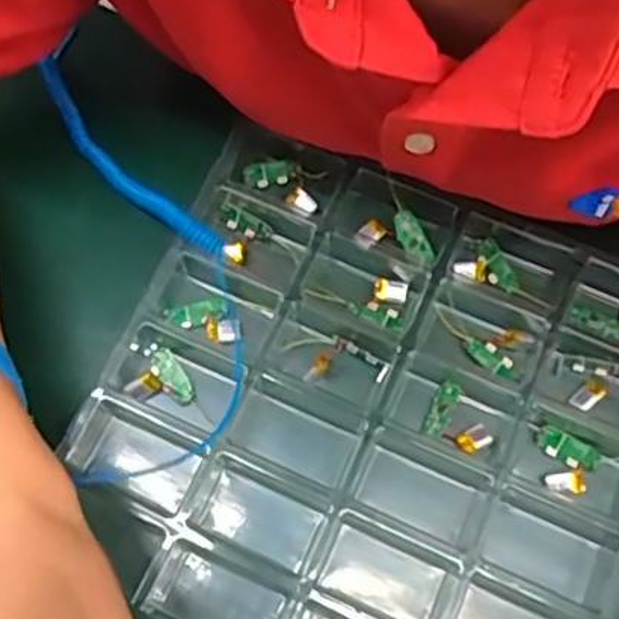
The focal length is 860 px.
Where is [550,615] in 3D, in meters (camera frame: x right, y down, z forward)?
(0.101, 0.129, 0.365)

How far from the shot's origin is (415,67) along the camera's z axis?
0.270 m

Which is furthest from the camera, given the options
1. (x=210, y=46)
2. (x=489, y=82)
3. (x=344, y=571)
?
(x=344, y=571)

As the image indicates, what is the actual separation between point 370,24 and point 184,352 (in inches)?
7.51

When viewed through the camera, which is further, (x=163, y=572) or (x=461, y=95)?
(x=163, y=572)

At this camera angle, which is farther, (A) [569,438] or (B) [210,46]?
(A) [569,438]

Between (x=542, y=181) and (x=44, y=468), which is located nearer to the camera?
(x=44, y=468)

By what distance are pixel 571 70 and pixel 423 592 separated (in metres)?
0.226

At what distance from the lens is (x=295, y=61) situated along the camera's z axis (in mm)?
312

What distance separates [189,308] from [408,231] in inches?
4.35

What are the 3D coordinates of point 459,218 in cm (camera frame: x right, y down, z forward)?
(7.1, -4.3, 40.2)

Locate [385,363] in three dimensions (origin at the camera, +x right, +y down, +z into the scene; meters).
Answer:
(0.034, 0.024, 0.387)

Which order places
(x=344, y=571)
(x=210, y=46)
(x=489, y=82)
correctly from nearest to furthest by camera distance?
(x=489, y=82)
(x=210, y=46)
(x=344, y=571)

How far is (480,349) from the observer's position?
0.399 meters

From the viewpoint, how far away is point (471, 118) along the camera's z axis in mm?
269

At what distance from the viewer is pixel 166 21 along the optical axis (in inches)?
12.80

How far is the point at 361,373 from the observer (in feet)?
1.287

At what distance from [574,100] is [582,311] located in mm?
168

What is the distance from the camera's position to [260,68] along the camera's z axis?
32.4cm

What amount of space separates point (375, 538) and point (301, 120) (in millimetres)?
182

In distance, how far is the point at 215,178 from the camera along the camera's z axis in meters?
0.413

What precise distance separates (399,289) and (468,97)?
5.88 inches

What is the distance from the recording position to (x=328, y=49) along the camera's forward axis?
260 mm
